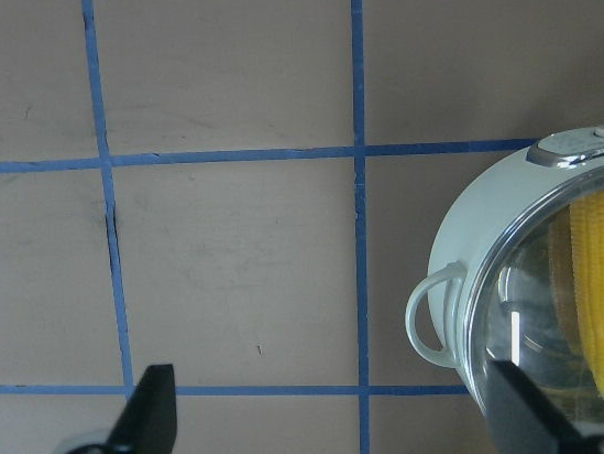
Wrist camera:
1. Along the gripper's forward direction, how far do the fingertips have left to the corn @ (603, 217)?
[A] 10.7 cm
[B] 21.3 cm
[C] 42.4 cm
B
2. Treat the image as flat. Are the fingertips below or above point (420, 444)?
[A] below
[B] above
B
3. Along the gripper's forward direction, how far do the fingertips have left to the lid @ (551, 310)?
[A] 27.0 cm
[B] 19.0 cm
A
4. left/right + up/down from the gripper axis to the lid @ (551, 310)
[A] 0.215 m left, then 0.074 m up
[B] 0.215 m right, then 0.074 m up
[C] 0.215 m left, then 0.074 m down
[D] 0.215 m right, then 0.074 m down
D
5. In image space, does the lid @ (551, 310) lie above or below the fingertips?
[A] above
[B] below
A
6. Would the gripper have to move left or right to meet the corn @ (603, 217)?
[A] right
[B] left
A
